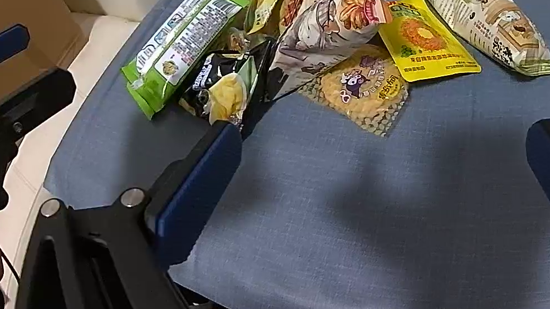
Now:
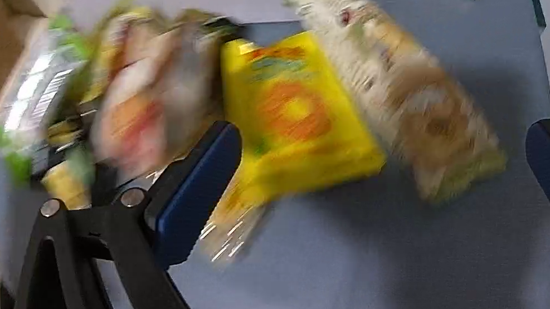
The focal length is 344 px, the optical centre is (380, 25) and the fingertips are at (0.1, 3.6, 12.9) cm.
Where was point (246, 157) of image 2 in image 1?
[396, 58]
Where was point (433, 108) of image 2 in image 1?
[515, 21]
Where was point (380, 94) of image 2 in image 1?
[480, 18]
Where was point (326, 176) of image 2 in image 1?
[447, 71]
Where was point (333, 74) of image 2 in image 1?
[441, 18]
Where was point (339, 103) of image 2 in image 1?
[447, 35]
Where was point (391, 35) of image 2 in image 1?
out of view
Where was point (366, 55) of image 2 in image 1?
out of view
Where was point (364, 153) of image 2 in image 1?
[468, 62]
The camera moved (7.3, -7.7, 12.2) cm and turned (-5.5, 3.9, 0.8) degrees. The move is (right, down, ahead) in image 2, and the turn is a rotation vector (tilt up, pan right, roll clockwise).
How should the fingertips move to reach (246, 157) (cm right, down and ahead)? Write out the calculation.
Same point in image 1: (396, 58)
Lens distortion: too large to triangulate
Estimated depth: about 17.7 cm
Right of the camera: about -7.8 cm
Down from the camera: about 7.6 cm
From the fingertips = (right, down, depth) - fingertips = (-7.8, 7.6, 17.7) - (0.1, 3.6, 12.9) = (-7.9, 4.0, 4.8) cm
If I closed now, would that point be between the fingertips? no
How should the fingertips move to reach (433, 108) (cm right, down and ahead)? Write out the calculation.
Same point in image 1: (515, 21)
Lens distortion: small
Corrected for the turn = (515, 21) rotated by (5.5, -3.9, -0.8) degrees = (489, -13)
Disparity in y = -13 - 108 = -121 px
Pixels from centre = -13 - 25 = -38 px
Depth = (focal length * move down - pixels from centre * move ahead) / disparity = (344 * (-7.7) - (-38) * 12.2) / (-121) = (-2648.8 - (-463.6)) / (-121) = -2185.2 / (-121) = 18.1 cm
Right of the camera: about 2.9 cm
Down from the camera: about 4.5 cm
From the fingertips = (right, down, depth) - fingertips = (2.9, 4.5, 18.1) - (0.1, 3.6, 12.9) = (2.8, 0.9, 5.2) cm
If I closed now, would that point be between the fingertips? no
